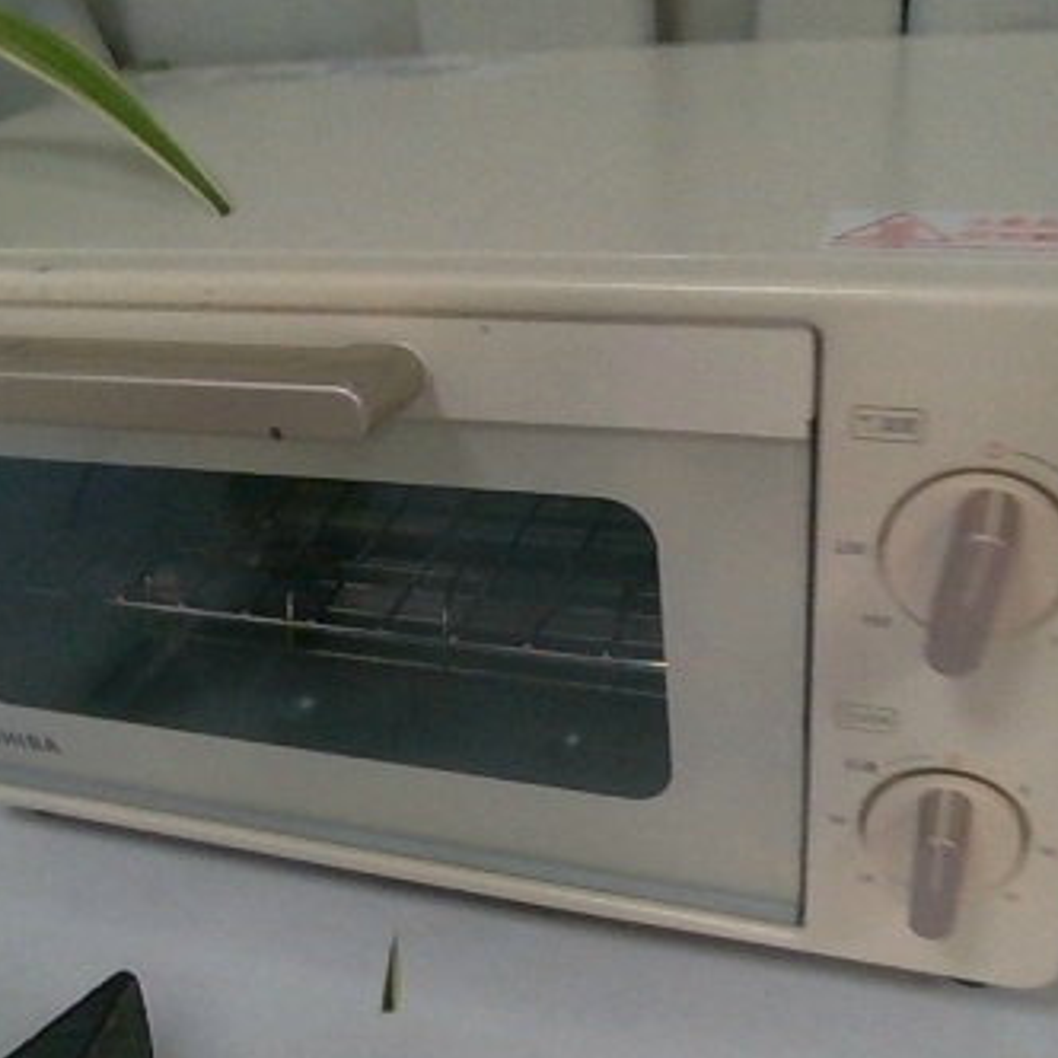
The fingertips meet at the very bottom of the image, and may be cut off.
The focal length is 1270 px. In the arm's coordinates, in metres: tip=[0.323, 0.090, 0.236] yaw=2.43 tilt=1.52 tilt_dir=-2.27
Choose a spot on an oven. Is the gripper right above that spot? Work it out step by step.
Oven: at (476, 485)
Going straight down, the gripper lands: below the picture
Gap right in the picture ≈ -0.026 m
Gap up in the picture ≈ 0.194 m
Picture right, in the arm's axes = (cos(yaw), sin(yaw)) = (cos(2.43), sin(2.43)) = (-0.757, 0.653)
Picture up, in the arm's axes = (-sin(yaw), cos(yaw)) = (-0.653, -0.757)
Move = gap right × picture right + gap up × picture up = -0.026 × (-0.757, 0.653) + 0.194 × (-0.653, -0.757) = (-0.107, -0.164) m
New position = tip + move = (0.323, 0.090) + (-0.107, -0.164) = (0.216, -0.074) m
Length of the move = √((-0.107)² + (-0.164)²) = 0.196 m
Lined up (within 0.02 m)? 0.196 ≥ 0.02, so no
